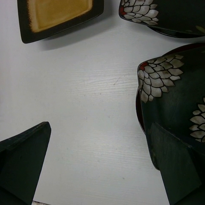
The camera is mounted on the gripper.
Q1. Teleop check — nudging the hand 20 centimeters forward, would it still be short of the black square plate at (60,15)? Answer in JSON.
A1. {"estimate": true}

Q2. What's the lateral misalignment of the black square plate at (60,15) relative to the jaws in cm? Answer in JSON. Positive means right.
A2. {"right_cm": -8.5}

